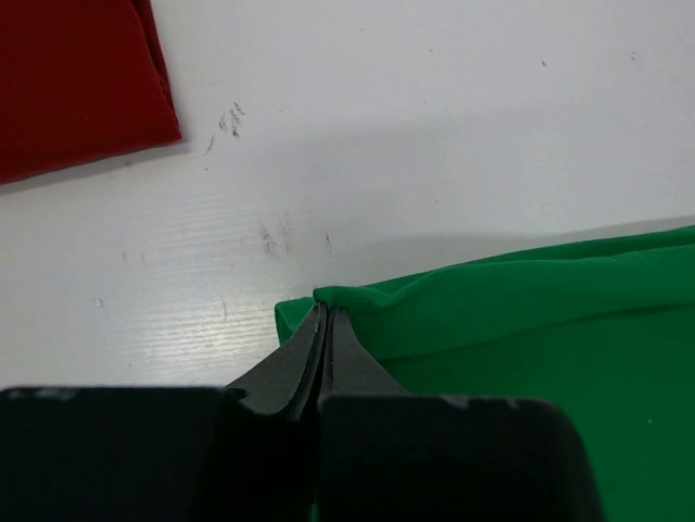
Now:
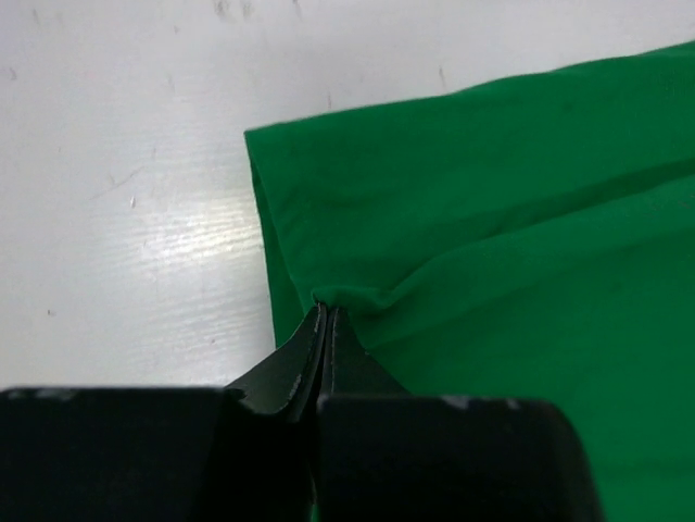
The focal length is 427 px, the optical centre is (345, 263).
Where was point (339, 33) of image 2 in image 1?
[362, 266]
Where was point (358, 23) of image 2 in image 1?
[378, 258]
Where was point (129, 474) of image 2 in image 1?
on the gripper
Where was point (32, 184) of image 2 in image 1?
hidden
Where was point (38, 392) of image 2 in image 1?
on the gripper
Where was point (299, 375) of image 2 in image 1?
on the gripper
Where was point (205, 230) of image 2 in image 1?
hidden
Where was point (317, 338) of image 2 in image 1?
on the gripper
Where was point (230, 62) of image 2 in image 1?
[273, 291]
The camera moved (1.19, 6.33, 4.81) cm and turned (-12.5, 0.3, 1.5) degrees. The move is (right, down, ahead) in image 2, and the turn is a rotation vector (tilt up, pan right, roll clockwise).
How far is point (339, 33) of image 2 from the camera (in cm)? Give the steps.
Match in image 1: (362, 266)
Lens distortion: small
Corrected for the turn = (362, 266) rotated by (12.5, -0.3, -1.5) degrees = (359, 171)
Disparity in y = 171 - 33 = 138 px
Pixels from centre = 171 - 263 = -92 px
Depth = (focal length · move down - pixels from centre · move ahead) / disparity = (427 · 6.33 - (-92) · 4.81) / 138 = (2702.91 - (-442.52)) / 138 = 3145.43 / 138 = 22.8 cm
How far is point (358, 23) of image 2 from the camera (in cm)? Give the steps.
Match in image 1: (378, 258)
Lens distortion: small
Corrected for the turn = (378, 258) rotated by (12.5, -0.3, -1.5) degrees = (375, 162)
Disparity in y = 162 - 23 = 139 px
Pixels from centre = 162 - 263 = -101 px
Depth = (focal length · move down - pixels from centre · move ahead) / disparity = (427 · 6.33 - (-101) · 4.81) / 139 = (2702.91 - (-485.81)) / 139 = 3188.72 / 139 = 22.9 cm
